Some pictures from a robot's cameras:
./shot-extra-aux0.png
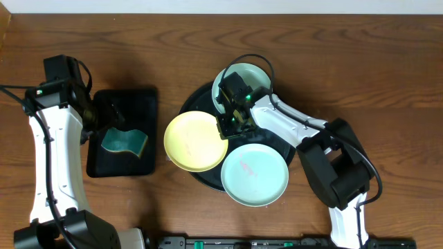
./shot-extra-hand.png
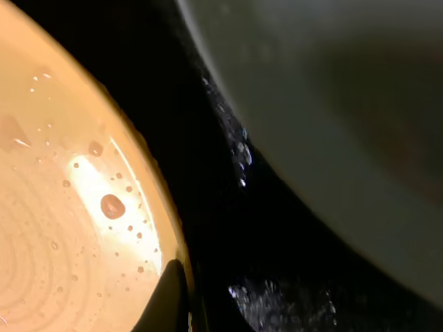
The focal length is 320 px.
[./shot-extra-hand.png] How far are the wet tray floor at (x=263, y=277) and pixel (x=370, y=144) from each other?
About 1.8 inches apart.

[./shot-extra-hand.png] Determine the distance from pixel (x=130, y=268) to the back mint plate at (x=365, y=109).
Straight line: 3.0 inches.

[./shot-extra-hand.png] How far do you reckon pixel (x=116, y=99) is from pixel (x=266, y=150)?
1.6 inches or so.

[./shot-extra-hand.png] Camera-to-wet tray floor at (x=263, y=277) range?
Estimated at 3.7 inches.

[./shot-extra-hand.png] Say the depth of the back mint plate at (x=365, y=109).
Around 2.8 inches.

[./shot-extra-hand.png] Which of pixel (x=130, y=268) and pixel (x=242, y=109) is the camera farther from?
Farther: pixel (x=130, y=268)

